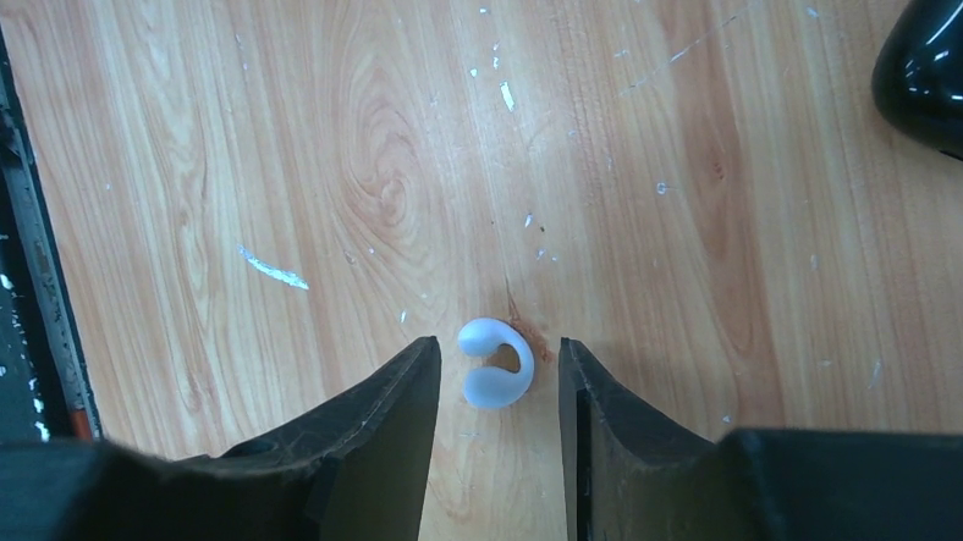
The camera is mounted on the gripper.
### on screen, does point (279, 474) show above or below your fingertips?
below

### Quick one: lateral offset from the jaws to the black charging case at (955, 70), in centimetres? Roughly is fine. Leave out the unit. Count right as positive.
10

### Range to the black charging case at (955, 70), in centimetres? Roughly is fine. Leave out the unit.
11

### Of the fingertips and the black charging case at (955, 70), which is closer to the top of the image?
the black charging case at (955, 70)

